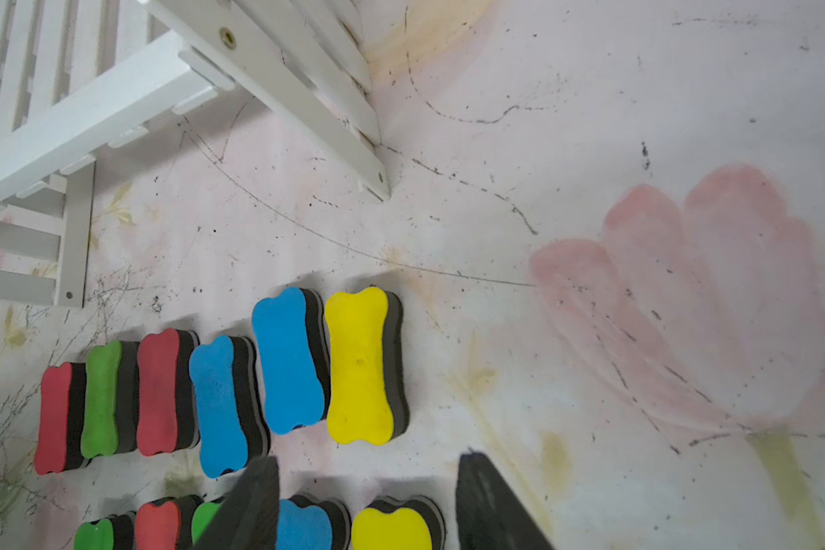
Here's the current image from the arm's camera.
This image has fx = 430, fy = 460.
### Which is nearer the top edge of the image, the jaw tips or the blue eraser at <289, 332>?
the blue eraser at <289, 332>

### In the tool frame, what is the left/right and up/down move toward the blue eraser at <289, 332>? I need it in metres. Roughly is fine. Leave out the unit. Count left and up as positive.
(0.04, -0.07)

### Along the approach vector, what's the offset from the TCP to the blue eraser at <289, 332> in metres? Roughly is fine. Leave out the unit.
0.13

